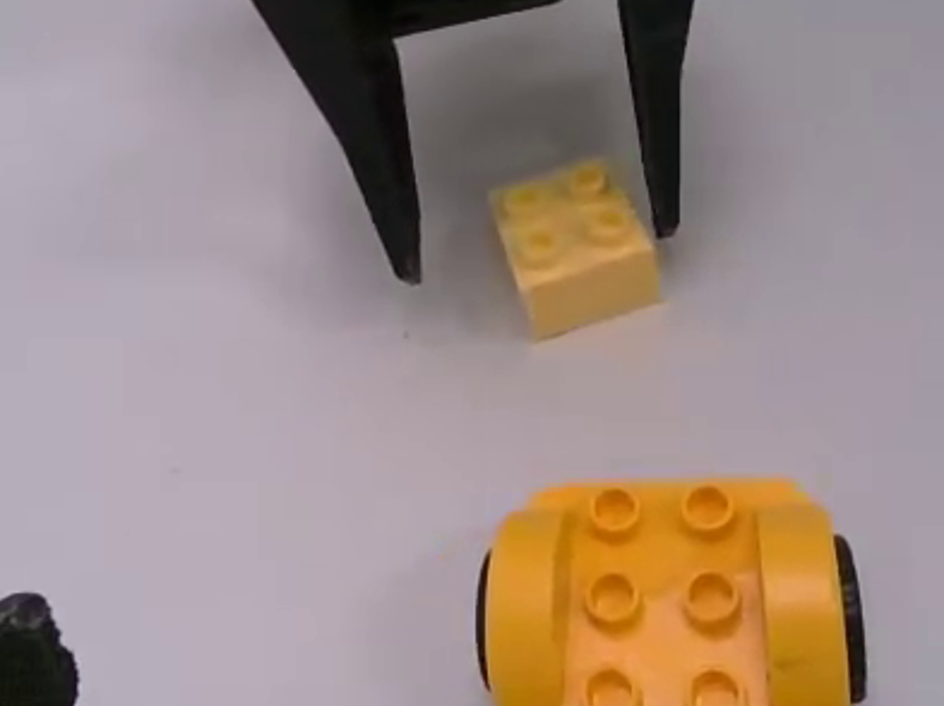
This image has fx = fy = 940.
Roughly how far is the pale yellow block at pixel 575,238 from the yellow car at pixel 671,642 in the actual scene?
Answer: approx 3.9 inches
